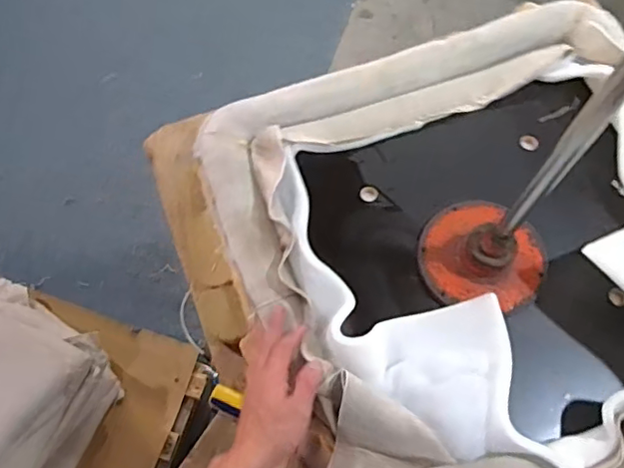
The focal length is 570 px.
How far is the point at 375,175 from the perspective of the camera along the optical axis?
72.1 cm

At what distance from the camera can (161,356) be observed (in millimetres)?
1543

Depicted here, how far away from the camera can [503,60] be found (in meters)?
0.78

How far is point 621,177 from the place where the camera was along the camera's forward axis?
0.70 meters

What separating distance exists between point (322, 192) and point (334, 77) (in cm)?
16.6

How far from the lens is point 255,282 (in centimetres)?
64.1

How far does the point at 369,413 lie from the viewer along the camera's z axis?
53.4 centimetres

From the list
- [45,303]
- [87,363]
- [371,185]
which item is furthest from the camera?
[45,303]

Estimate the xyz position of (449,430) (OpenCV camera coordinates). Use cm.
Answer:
(13.2, 18.9, 54.0)

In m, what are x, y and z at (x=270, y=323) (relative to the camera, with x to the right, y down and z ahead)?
(-0.046, 0.097, 0.605)

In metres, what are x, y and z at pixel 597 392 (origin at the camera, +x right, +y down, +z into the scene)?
(0.300, 0.169, 0.605)

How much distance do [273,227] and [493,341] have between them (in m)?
0.28

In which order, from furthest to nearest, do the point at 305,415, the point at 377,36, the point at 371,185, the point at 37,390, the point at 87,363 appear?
1. the point at 377,36
2. the point at 87,363
3. the point at 37,390
4. the point at 371,185
5. the point at 305,415

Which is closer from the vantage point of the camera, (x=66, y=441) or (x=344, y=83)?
(x=344, y=83)

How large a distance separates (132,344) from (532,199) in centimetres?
127.2

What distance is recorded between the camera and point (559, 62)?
767 mm

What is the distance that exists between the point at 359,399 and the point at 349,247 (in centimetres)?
19.9

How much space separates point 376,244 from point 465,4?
1939mm

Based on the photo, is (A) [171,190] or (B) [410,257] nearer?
(B) [410,257]

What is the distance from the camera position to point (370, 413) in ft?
1.75

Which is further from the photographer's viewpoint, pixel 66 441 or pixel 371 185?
pixel 66 441

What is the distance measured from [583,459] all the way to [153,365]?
4.014 ft

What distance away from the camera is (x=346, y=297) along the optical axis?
61.6 centimetres
